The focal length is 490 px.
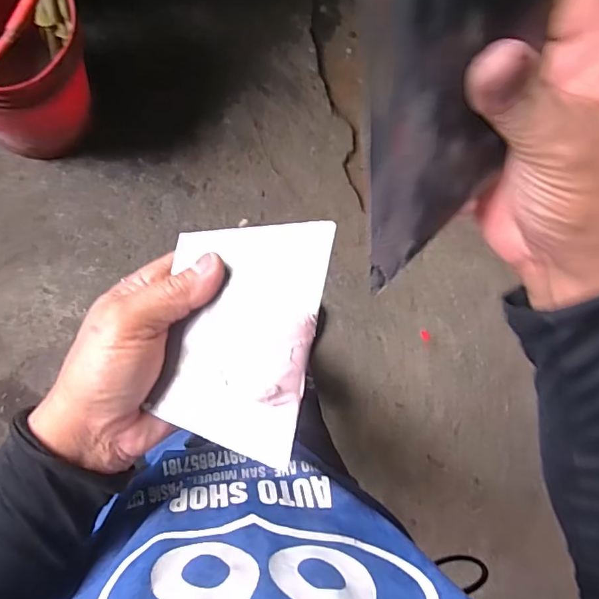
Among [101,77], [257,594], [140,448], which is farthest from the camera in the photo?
[101,77]

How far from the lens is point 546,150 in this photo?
208 mm

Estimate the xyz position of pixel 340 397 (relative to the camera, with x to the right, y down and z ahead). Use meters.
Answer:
(0.106, 0.272, 1.354)

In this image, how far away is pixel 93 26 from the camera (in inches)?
51.51

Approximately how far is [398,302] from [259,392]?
4.001 ft

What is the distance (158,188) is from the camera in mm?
1284

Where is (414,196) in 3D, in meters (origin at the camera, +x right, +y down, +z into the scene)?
(0.047, -0.043, 0.217)

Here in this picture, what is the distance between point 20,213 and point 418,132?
4.092ft

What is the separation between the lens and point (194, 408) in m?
0.245

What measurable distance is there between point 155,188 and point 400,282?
0.721 m

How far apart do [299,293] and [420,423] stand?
1.265 m

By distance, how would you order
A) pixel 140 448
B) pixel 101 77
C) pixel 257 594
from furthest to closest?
pixel 101 77 → pixel 140 448 → pixel 257 594

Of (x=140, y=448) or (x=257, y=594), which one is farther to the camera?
(x=140, y=448)

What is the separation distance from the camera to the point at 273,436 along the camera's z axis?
0.747 feet

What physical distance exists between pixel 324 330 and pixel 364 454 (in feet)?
1.160

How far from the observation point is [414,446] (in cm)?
140.4

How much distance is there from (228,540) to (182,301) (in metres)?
0.134

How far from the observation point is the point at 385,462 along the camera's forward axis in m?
1.359

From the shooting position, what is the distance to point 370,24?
162mm

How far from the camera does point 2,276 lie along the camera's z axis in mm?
1113

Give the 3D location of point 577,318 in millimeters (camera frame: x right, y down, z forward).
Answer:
(130, 10, 250)

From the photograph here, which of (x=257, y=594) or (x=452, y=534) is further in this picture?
(x=452, y=534)

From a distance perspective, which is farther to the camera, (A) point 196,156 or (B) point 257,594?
(A) point 196,156
